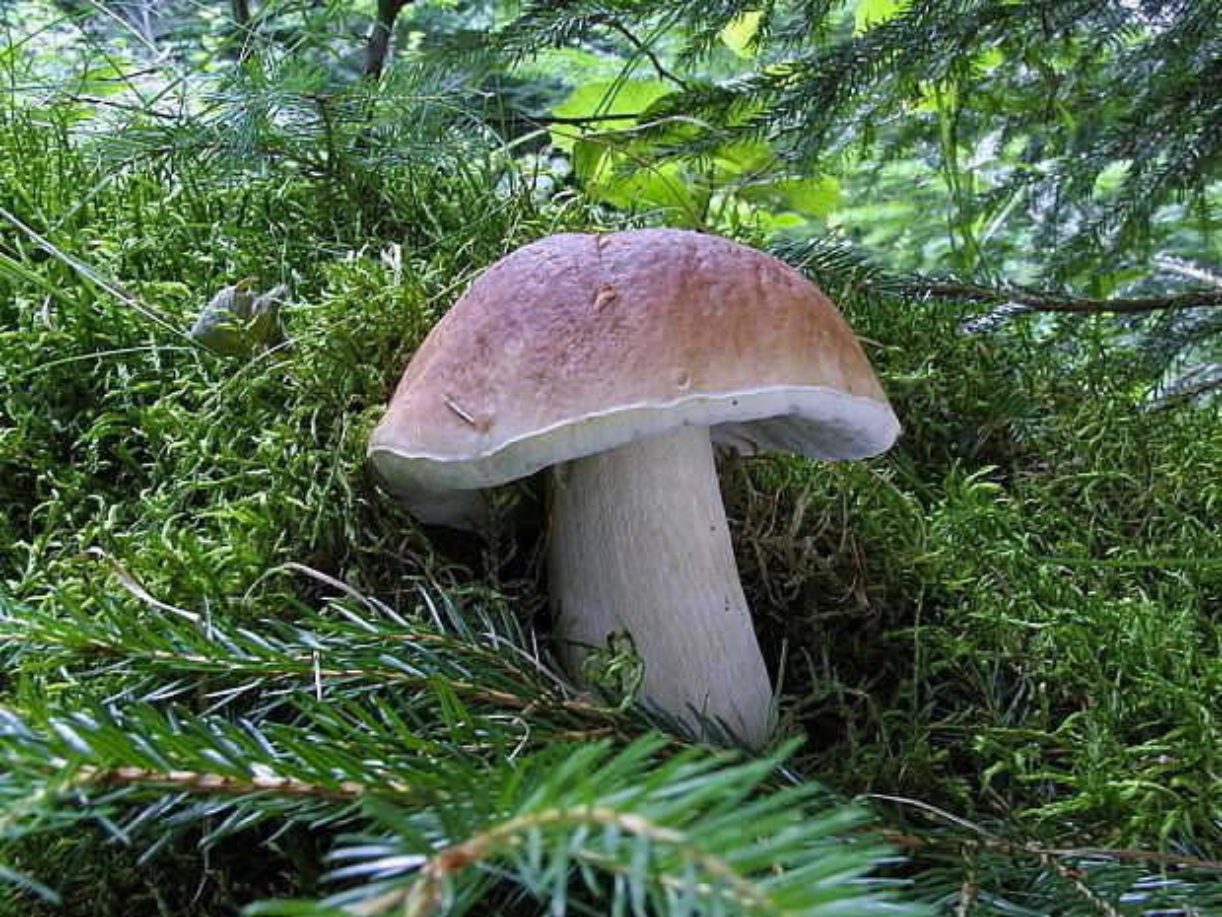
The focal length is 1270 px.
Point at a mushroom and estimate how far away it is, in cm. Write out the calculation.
Pixel: (633, 434)
Edge pixels: (543, 241), (763, 742)
Size in the image = sqrt((763 - 543)**2 + (742 - 241)**2) = 547 px
Physical size ~ 13.9 cm
Distance from the camera = focal length * physical size / size in the image = 1270 * 13.9 / 547 = 32.3 cm
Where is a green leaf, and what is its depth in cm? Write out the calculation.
Pixel: (604, 105)
Edge pixels: (550, 133), (665, 83)
Size in the image = sqrt((665 - 550)**2 + (133 - 83)**2) = 125 px
Physical size ~ 6.0 cm
Distance from the camera = focal length * physical size / size in the image = 1270 * 6.0 / 125 = 61.0 cm
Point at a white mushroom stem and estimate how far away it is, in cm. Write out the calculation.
Pixel: (659, 576)
Edge pixels: (600, 454), (757, 746)
Size in the image = sqrt((757 - 600)**2 + (746 - 454)**2) = 332 px
Physical size ~ 9.5 cm
Distance from the camera = focal length * physical size / size in the image = 1270 * 9.5 / 332 = 36.3 cm
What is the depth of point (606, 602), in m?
0.364
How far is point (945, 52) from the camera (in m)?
0.449
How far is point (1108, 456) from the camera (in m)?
0.474
